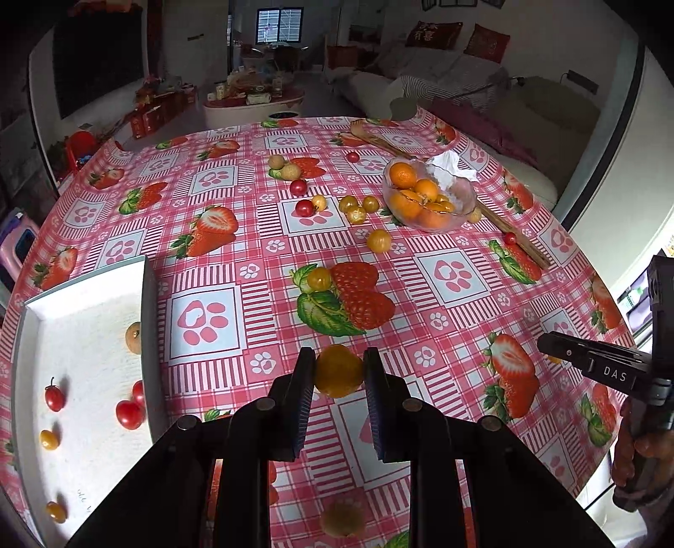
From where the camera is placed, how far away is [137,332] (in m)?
0.16

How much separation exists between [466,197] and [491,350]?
0.20 metres

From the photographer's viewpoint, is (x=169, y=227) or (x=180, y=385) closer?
(x=180, y=385)

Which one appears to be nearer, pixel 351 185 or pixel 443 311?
pixel 443 311

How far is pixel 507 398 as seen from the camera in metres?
0.18

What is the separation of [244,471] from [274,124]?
0.61 meters

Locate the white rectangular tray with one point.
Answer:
[84,295]

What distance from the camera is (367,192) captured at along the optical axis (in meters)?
0.34

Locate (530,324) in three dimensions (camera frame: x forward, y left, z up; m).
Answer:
(0.236, -0.217, -0.041)

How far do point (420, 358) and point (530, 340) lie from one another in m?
0.14

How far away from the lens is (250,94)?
1281 millimetres

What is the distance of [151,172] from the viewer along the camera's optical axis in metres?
0.35

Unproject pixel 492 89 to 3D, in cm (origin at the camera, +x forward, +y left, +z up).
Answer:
(109.8, -99.2, 128.8)

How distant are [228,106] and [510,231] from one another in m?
1.71

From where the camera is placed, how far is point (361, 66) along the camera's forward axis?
245.6 cm

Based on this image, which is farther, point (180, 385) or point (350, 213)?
point (350, 213)

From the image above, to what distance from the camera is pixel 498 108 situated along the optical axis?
1.10m

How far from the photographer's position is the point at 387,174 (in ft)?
0.97
